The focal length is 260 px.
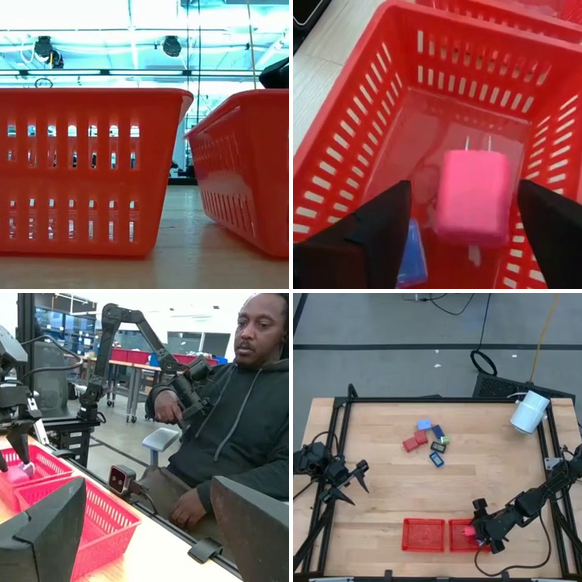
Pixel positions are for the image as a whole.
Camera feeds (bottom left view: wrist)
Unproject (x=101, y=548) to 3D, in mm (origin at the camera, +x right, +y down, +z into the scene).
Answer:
(-51, 132, 304)

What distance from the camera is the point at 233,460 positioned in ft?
2.091

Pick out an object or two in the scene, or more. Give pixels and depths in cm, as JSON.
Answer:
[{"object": "dark hoodie", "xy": [250, 429], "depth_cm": 62.2}]

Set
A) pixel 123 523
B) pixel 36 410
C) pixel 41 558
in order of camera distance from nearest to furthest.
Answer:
pixel 41 558
pixel 123 523
pixel 36 410

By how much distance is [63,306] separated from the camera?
13.392 feet

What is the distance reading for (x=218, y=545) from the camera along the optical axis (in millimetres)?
393

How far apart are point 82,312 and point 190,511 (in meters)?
4.341

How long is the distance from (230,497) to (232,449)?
57.8cm

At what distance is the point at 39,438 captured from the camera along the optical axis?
70.5cm

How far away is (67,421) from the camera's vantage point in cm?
87.1

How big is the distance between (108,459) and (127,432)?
0.926m

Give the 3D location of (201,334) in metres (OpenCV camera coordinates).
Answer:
(0.910, -1.652, 4.258)

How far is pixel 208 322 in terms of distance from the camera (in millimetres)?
4175

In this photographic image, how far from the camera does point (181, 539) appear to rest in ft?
1.330

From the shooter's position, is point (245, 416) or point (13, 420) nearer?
point (13, 420)

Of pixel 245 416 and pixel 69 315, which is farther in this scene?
pixel 69 315

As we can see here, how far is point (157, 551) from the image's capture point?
36.7cm

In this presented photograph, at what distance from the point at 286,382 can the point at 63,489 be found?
64.9cm
